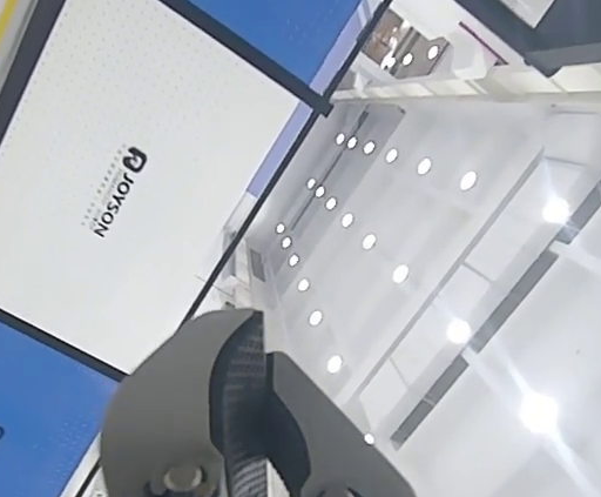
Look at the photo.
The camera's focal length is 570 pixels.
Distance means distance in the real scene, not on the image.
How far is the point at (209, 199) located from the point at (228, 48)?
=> 0.57 m
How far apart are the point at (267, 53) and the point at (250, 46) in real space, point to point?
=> 0.07 m
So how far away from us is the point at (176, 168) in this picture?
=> 2.36 m
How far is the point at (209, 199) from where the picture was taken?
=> 2.41 m
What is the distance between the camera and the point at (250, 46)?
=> 2.31 m
